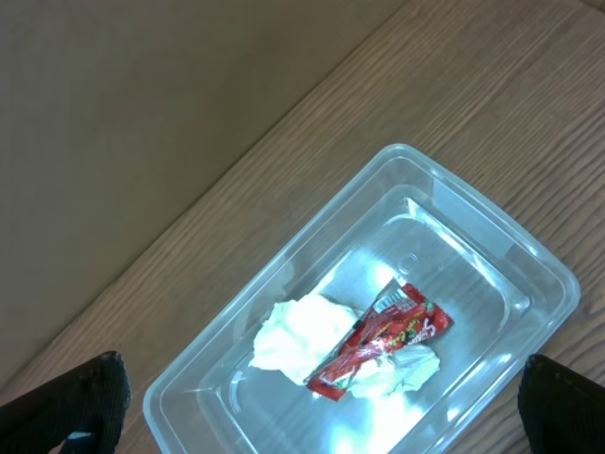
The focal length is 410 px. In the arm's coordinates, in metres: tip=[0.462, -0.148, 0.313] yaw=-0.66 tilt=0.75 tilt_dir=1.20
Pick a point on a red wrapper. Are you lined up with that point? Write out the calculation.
Red wrapper: pixel (405, 319)
Spot straight below the gripper: (405, 353)
Offset right in the image ≈ 0.002 m
Offset up in the image ≈ 0.029 m
Image right, in the arm's axes = (cos(yaw), sin(yaw)) = (cos(-0.66), sin(-0.66)) = (0.790, -0.613)
Image up, in the arm's axes = (-sin(yaw), cos(yaw)) = (0.613, 0.790)
Move = offset right × image right + offset up × image up = 0.002 × (0.790, -0.613) + 0.029 × (0.613, 0.790) = (0.019, 0.022) m
Goal = tip + move = (0.462, -0.148) + (0.019, 0.022) = (0.481, -0.126) m
Distance to move = √(0.019² + 0.022²) = 0.029 m
Lined up (within 0.02 m)? 0.029 ≥ 0.02, so no
